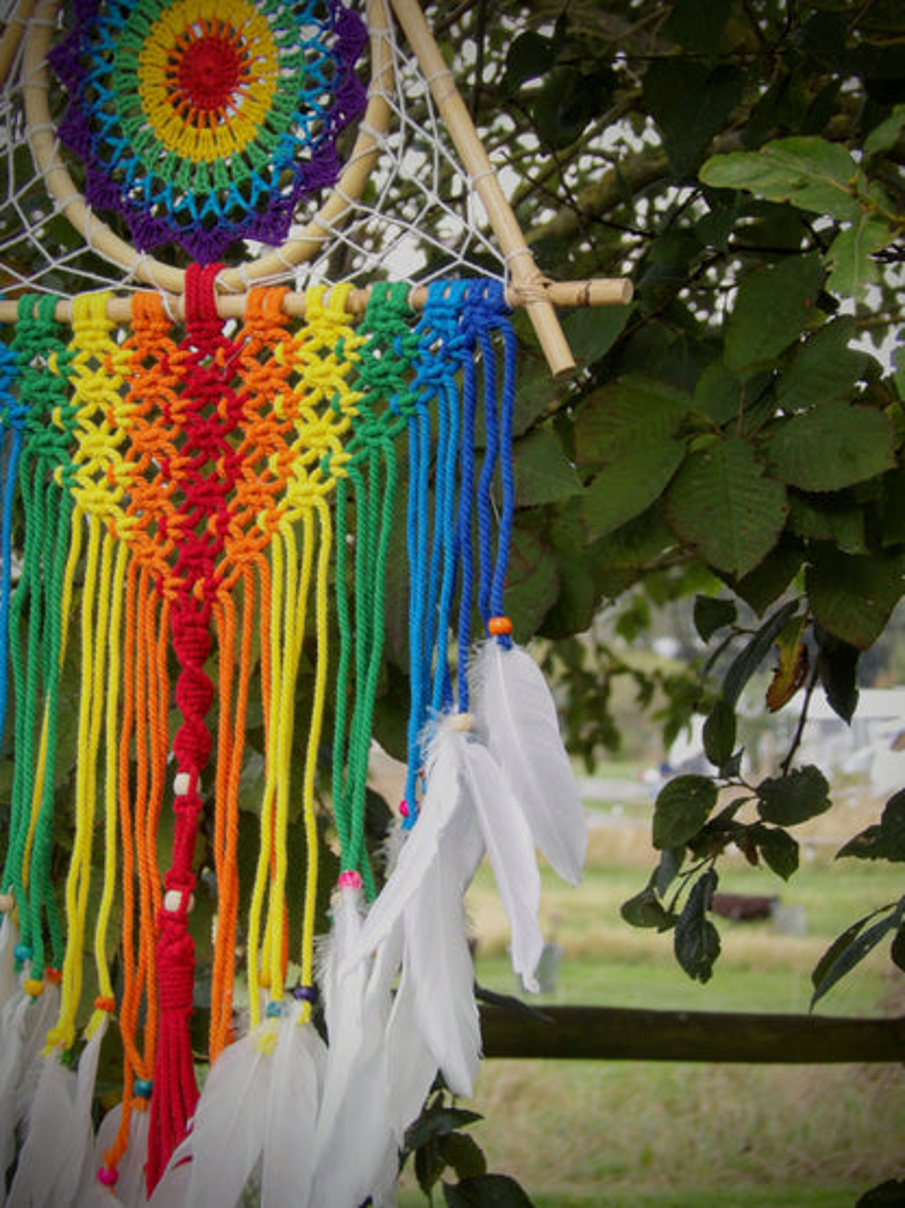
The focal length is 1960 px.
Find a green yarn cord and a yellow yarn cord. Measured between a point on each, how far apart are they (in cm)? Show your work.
Green yarn cord: pixel (368, 558), depth ≈ 78.6 cm
Yellow yarn cord: pixel (94, 641), depth ≈ 80.6 cm
Difference across the image ≈ 11.8 cm
Depth difference = 80.6 - 78.6 = 2.0 cm
Straight-line distance = sqrt(difference across the image^2 + depth difference^2) = sqrt(11.8^2 + 2.0^2) = 12.0 cm
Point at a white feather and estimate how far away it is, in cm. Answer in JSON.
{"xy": [355, 1065], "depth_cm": 72.6}
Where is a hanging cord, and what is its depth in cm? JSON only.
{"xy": [194, 688], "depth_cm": 78.1}
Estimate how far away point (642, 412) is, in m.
0.817
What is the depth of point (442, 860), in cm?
72.0
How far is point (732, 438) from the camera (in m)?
0.806
